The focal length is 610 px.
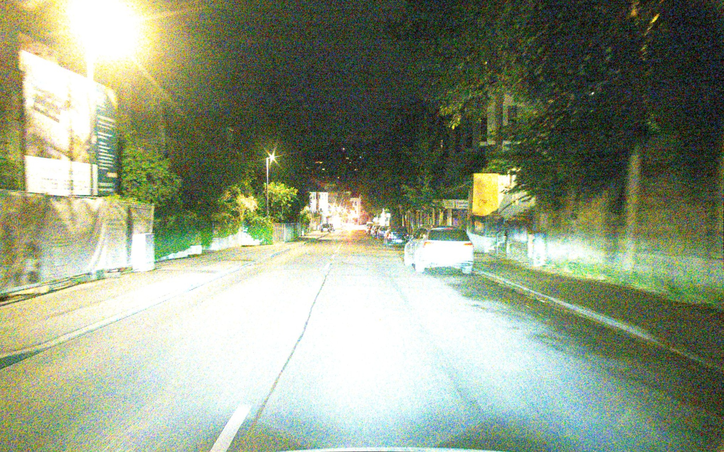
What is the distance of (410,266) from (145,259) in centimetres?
910

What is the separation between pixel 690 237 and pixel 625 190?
2.88 m

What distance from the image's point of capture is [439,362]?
22.2ft

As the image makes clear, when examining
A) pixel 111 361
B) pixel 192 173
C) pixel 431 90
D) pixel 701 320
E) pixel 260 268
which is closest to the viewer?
pixel 111 361

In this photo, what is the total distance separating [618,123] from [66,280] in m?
13.1

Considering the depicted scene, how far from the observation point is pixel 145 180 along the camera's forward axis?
2042 centimetres

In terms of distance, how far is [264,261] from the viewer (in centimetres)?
2555

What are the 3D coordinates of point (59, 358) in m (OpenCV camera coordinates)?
(-3.62, 1.53, 7.16)

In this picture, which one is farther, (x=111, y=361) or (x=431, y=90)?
(x=431, y=90)

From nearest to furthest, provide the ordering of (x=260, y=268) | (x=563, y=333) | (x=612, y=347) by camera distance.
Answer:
1. (x=612, y=347)
2. (x=563, y=333)
3. (x=260, y=268)

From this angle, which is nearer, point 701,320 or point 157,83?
point 701,320

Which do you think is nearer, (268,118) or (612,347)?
(612,347)

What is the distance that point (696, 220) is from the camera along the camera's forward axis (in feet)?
37.1

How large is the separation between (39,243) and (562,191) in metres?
13.7

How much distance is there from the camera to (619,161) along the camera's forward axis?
1461 centimetres

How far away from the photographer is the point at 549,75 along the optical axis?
51.7 ft

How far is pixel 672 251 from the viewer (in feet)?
39.9

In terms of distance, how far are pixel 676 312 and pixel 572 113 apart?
6.59 meters

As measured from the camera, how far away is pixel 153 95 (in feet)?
123

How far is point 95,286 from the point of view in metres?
13.9

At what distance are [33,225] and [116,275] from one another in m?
4.28

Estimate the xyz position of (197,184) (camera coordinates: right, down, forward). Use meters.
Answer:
(-10.18, -2.15, 36.23)

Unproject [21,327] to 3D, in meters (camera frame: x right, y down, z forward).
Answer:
(-5.02, 1.45, 8.83)
